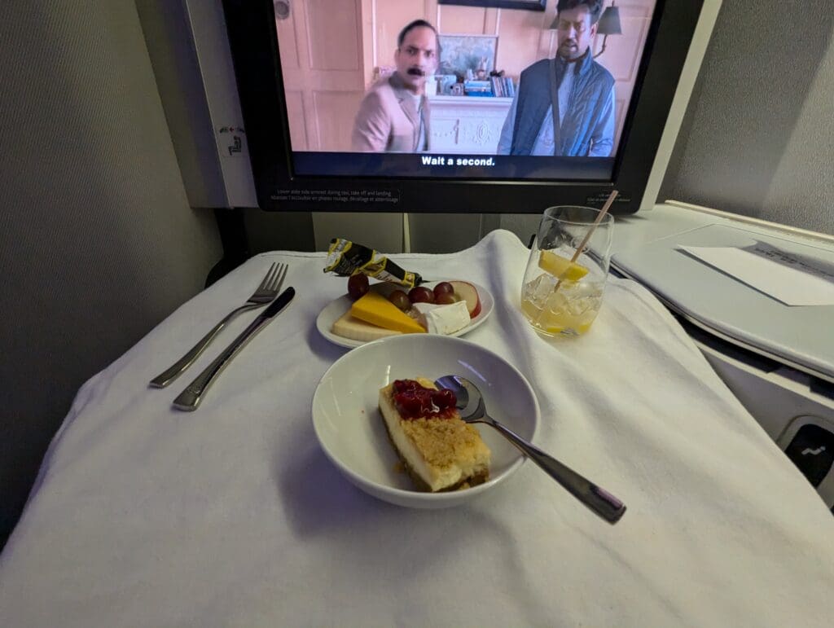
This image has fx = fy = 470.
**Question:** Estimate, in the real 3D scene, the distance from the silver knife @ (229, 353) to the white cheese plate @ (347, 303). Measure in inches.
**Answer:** Best guess: 4.3 inches.

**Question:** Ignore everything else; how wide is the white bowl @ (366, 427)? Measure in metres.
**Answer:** Maybe 0.151 metres.

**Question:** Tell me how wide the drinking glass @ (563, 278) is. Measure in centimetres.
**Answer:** It's about 6.8 centimetres across.

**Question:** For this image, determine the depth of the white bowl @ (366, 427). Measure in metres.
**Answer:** The white bowl @ (366, 427) sits about 0.310 metres away.

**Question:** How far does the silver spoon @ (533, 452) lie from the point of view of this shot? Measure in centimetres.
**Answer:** The silver spoon @ (533, 452) sits about 26.1 centimetres away.

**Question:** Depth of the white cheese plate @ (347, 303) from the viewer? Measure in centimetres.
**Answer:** 42.1 centimetres or so.

